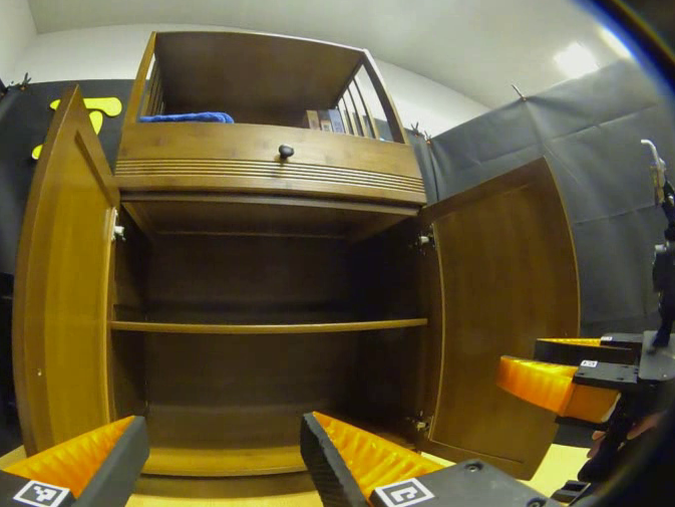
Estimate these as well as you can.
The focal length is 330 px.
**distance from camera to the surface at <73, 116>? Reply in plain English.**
Its depth is about 6.9 inches.

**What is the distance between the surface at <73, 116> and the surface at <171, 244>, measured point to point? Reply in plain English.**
About 24.9 inches.

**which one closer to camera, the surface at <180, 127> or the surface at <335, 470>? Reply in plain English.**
That would be the surface at <335, 470>.

